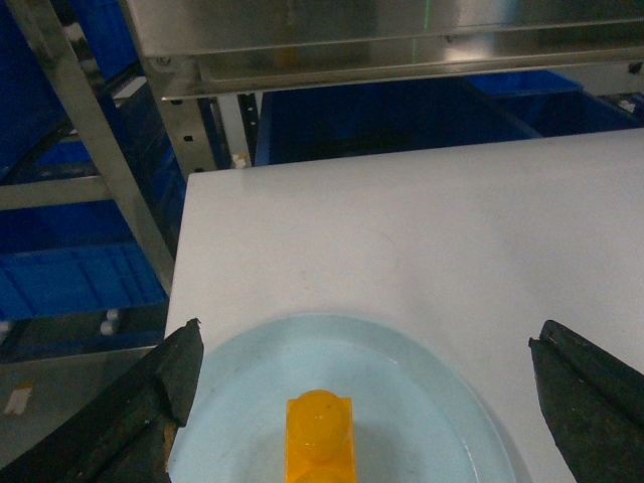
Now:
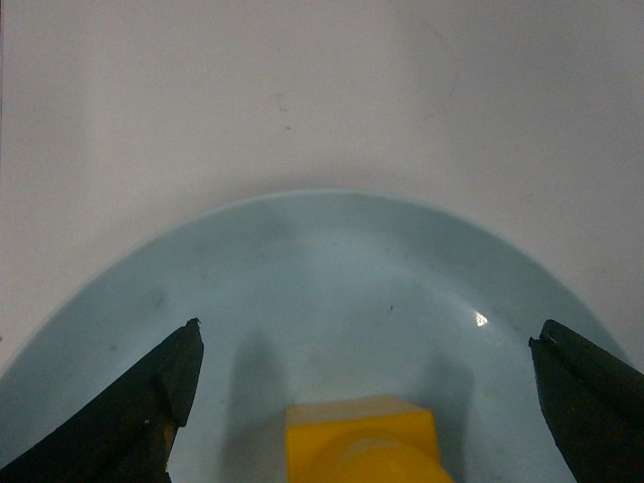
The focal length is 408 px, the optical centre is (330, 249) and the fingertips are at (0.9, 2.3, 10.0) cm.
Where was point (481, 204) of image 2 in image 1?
[410, 324]
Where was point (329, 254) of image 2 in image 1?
[318, 348]
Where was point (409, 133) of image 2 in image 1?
[371, 288]
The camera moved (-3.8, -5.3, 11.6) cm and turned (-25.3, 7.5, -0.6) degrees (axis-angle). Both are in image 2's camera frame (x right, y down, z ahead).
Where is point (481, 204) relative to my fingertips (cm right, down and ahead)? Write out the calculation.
In image 1: (410, 324)
Lens distortion: small
Without the rotation = (410, 324) rotated by (25.3, -7.5, 0.6) degrees = (356, 141)
Shift in x = 356 - 481 = -125 px
Pixels from centre = 356 - 330 = 26 px
Depth = (focal length · move right - pixels from centre · move ahead) / shift = (408 · (-3.8) - 26 · 11.6) / (-125) = (-1550.4 - 301.6) / (-125) = -1852 / (-125) = 14.8 cm
Right of the camera = (x - centre x) · depth / focal length = (481 - 330) · 14.8 / 408 = 5.5 cm
Down from the camera = (y - centre y) · depth / focal length = (204 - 249) · 14.8 / 408 = -1.6 cm
Offset = (right, down, depth) - fingertips = (5.5, -1.6, 14.8) - (0.9, 2.3, 10.0) = (4.6, -3.9, 4.8) cm
If I closed now, would that point be between the fingertips? no
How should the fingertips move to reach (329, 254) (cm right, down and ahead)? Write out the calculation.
In image 1: (318, 348)
Lens distortion: small
Without the rotation = (318, 348) rotated by (25.3, -7.5, 0.6) degrees = (263, 164)
Shift in y = 164 - 254 = -90 px
Pixels from centre = 164 - 249 = -85 px
Depth = (focal length · move down - pixels from centre · move ahead) / shift = (408 · (-5.3) - (-85) · 11.6) / (-90) = (-2162.4 - (-986)) / (-90) = -1176.4 / (-90) = 13.1 cm
Right of the camera = (x - centre x) · depth / focal length = (329 - 330) · 13.1 / 408 = 0.0 cm
Down from the camera = (y - centre y) · depth / focal length = (254 - 249) · 13.1 / 408 = 0.2 cm
Offset = (right, down, depth) - fingertips = (0.0, 0.2, 13.1) - (0.9, 2.3, 10.0) = (-0.9, -2.1, 3.1) cm
If I closed now, would that point be between the fingertips? no
